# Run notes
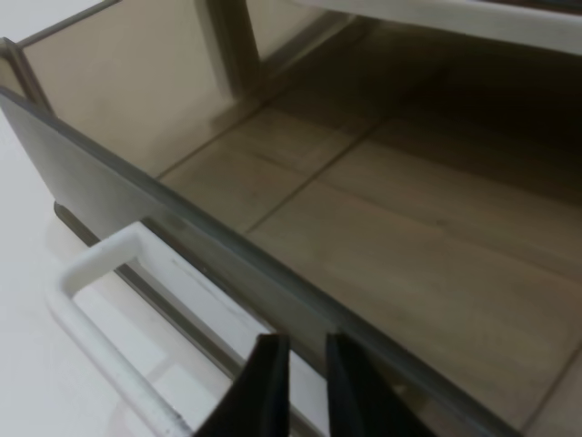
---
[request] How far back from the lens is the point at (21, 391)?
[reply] 21.2 cm
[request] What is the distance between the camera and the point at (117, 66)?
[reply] 27.5 cm
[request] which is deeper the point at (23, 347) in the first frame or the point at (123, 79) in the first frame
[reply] the point at (123, 79) in the first frame
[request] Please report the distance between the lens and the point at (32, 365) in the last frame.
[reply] 22.0 cm
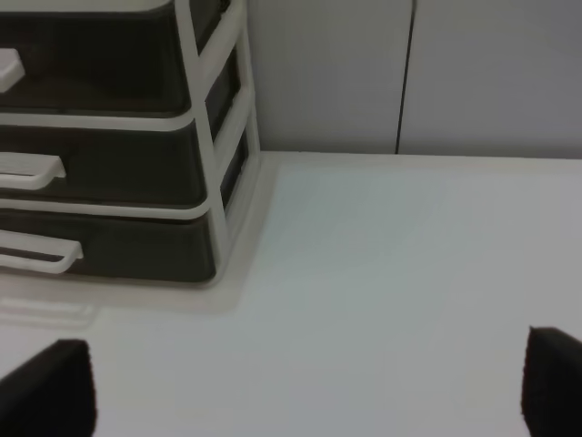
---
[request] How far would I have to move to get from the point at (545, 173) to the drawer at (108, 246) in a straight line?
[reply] 47.3 cm
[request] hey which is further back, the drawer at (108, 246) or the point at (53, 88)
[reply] the drawer at (108, 246)
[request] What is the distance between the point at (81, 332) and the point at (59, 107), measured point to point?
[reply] 19.7 cm
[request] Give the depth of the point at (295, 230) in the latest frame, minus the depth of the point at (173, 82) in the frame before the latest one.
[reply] 26.2 cm
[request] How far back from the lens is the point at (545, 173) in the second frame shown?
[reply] 62.9 cm
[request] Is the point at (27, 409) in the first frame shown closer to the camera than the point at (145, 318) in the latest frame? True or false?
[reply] true
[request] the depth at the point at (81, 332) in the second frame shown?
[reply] 47.9 cm
